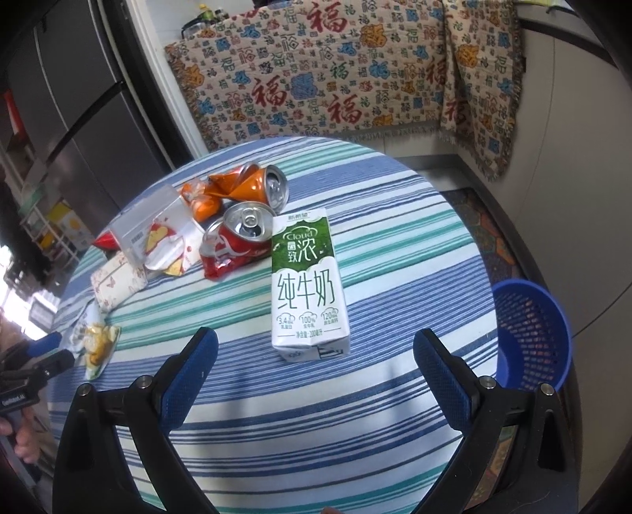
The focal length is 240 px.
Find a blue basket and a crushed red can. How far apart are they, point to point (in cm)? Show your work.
Blue basket: pixel (521, 316), depth ≈ 40.4 cm
Crushed red can: pixel (236, 240), depth ≈ 20.8 cm
Difference in the image plane ≈ 56.8 cm
Depth difference = 40.4 - 20.8 = 19.6 cm
Straight-line distance = sqrt(difference in the image plane^2 + depth difference^2) = sqrt(56.8^2 + 19.6^2) = 60.1 cm
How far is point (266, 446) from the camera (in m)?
0.13
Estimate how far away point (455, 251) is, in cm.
20.1
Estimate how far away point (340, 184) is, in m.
0.29
